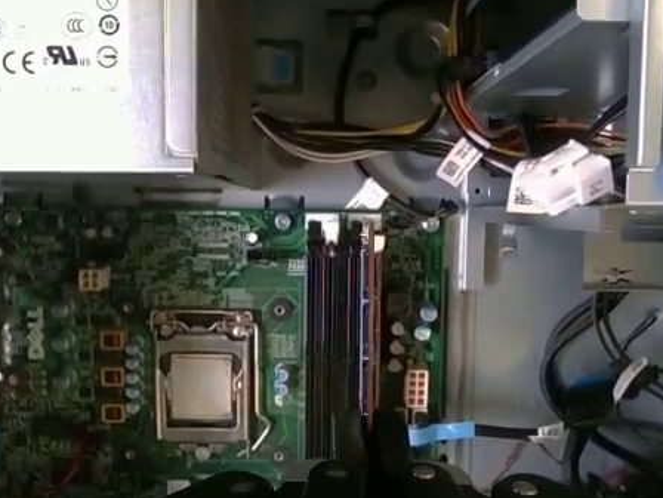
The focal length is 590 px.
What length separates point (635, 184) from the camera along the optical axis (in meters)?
0.14

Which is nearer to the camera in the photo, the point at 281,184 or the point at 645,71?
the point at 645,71

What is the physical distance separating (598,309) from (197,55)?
0.23 meters

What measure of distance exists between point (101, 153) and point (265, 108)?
156 mm

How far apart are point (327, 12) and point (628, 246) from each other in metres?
0.18

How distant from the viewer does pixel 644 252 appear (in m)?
0.25

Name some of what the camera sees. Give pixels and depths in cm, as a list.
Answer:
- processor socket [203, 387]: 28.6 cm

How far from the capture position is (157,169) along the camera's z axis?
0.14 meters

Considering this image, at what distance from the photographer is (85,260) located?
0.28 metres

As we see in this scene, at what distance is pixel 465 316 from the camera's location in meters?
0.31

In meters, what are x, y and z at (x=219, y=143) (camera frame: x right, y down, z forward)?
(-0.034, -0.032, 0.177)

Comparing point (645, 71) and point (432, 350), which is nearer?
point (645, 71)

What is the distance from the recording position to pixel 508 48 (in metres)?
0.20

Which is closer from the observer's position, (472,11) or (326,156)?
(472,11)

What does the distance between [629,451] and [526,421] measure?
0.05m

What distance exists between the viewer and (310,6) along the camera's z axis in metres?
0.29

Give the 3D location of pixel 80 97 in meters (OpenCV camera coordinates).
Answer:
(-0.061, -0.037, 0.140)

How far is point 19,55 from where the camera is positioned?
139 mm
